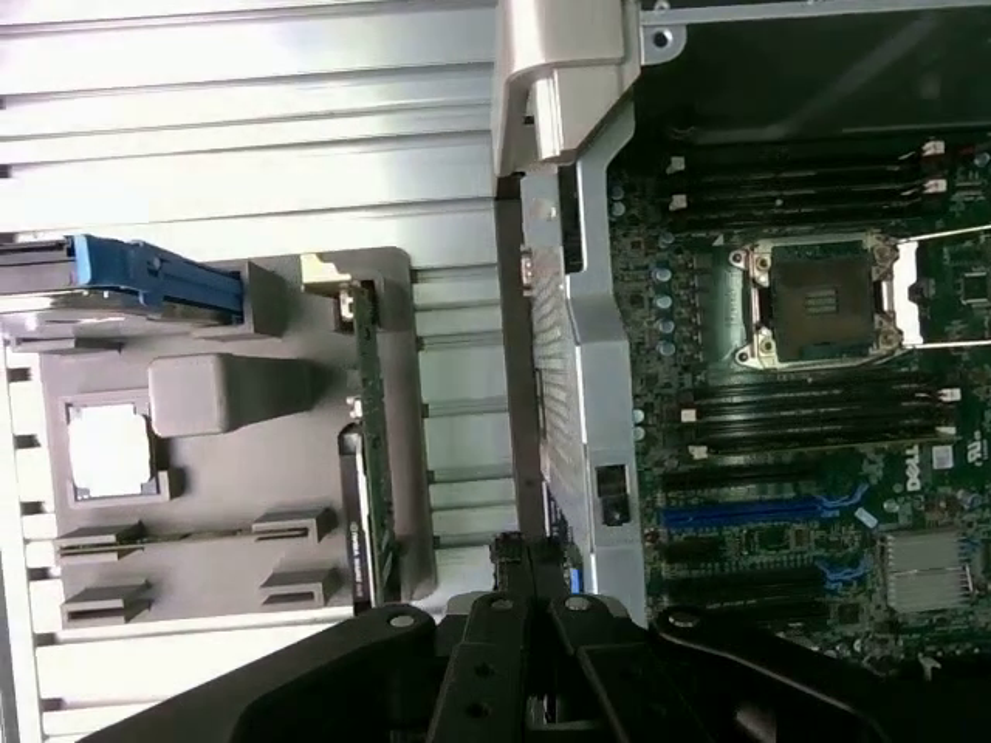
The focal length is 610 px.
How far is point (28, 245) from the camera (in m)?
0.20
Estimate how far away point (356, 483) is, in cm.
28.0
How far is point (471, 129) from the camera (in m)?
0.35
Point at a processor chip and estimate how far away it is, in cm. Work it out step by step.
Position in the image: (821, 294)
Edges: (771, 307), (873, 300)
Size in the image = √((873 - 771)² + (307 - 300)²) = 102 px
Actual size ≈ 5.9 cm
Distance = focal length × actual size / size in the image = 610 × 5.9 / 102 = 35.3 cm
